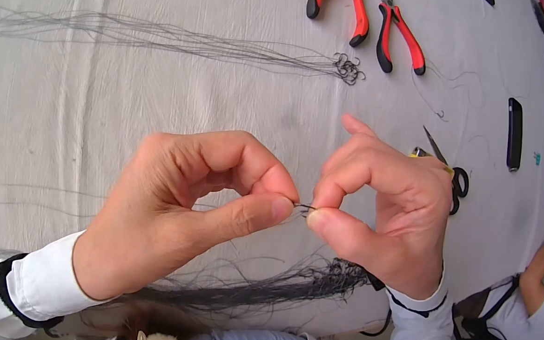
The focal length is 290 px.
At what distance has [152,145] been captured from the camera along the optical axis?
0.12 m

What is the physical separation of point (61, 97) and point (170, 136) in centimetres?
15.7

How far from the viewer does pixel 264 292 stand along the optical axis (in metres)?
0.27

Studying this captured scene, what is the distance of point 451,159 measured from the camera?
1.119 feet

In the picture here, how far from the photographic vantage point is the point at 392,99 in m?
0.30

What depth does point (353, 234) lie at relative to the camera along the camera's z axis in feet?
0.41

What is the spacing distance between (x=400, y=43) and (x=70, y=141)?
36.7 cm

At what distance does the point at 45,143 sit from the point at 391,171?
0.26m

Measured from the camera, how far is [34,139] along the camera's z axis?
18.6 cm

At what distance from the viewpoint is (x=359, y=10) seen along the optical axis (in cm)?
26.2

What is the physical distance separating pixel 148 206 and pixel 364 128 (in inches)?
5.95

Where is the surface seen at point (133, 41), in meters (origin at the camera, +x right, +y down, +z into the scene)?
(-0.116, -0.111, 0.207)

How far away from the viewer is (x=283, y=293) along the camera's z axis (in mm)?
274

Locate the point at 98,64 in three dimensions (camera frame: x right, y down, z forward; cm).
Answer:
(-14.5, -9.1, 19.9)

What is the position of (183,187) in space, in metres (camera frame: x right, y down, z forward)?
(-0.040, 0.008, 0.125)

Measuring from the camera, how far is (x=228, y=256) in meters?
0.26
